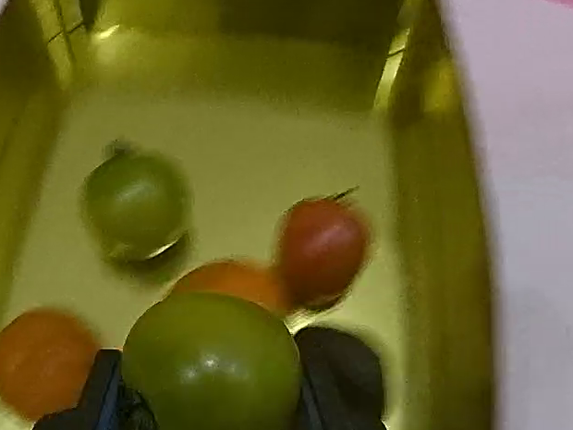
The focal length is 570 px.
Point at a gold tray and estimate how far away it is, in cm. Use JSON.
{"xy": [284, 81], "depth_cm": 24.1}
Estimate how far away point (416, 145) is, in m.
0.223
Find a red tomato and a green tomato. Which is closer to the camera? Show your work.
Red tomato: at (324, 236), depth ≈ 17.8 cm
Green tomato: at (212, 361), depth ≈ 9.6 cm
Comparison: 9.6 < 17.8
Answer: green tomato
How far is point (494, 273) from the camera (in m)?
0.145
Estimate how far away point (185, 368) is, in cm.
9.6
